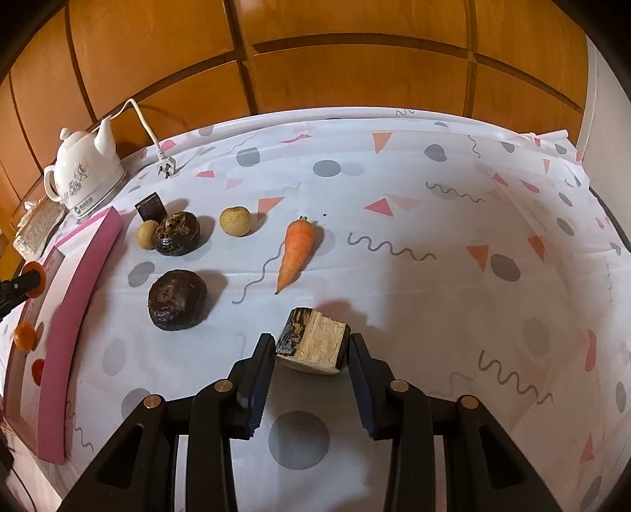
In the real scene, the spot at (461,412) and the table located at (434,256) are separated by 5.0 inches, point to point.
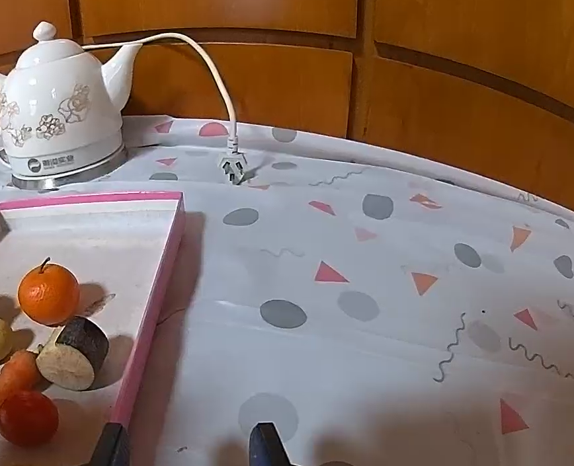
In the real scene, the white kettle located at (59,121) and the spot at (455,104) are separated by 18.5 inches, point to point.
